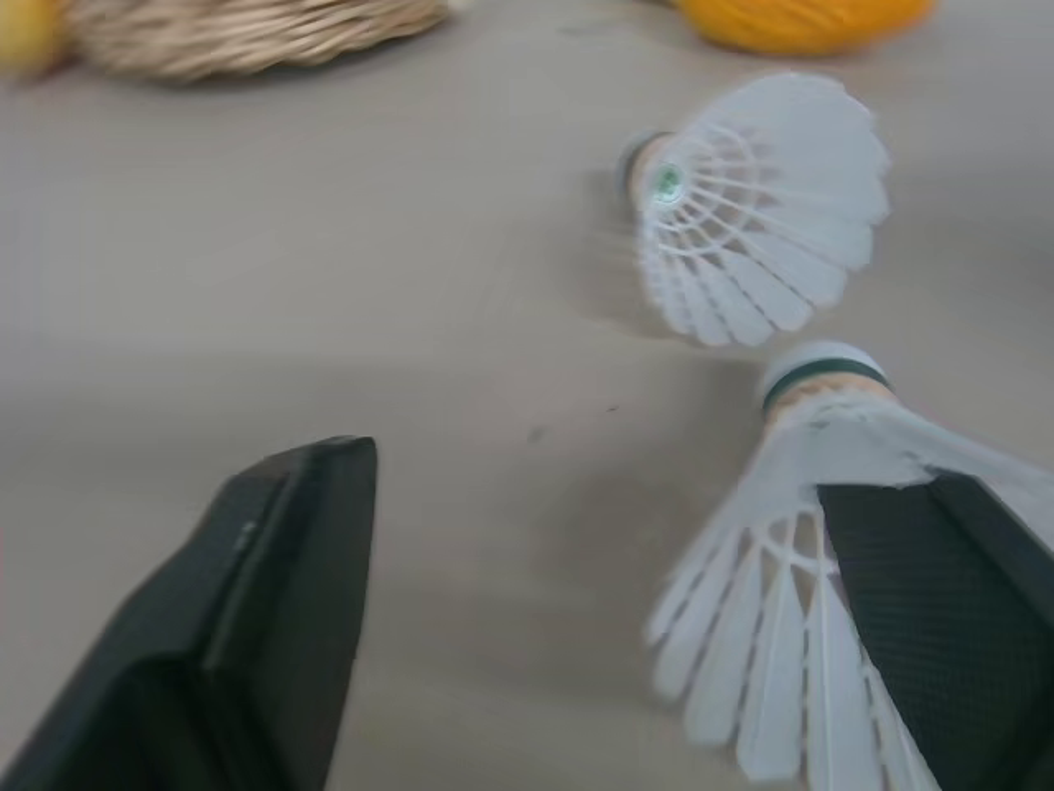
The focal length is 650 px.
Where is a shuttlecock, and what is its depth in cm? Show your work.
Position in the image: (760, 201)
Edges: (718, 100), (805, 321)
Span in the image = sqrt((805 - 718)**2 + (321 - 100)**2) = 238 px
Actual span ~ 6.6 cm
Distance = focal length * actual span / span in the image = 650 * 6.6 / 238 = 18.0 cm
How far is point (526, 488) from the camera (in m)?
0.15
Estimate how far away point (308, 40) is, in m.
0.32
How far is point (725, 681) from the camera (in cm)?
11.6
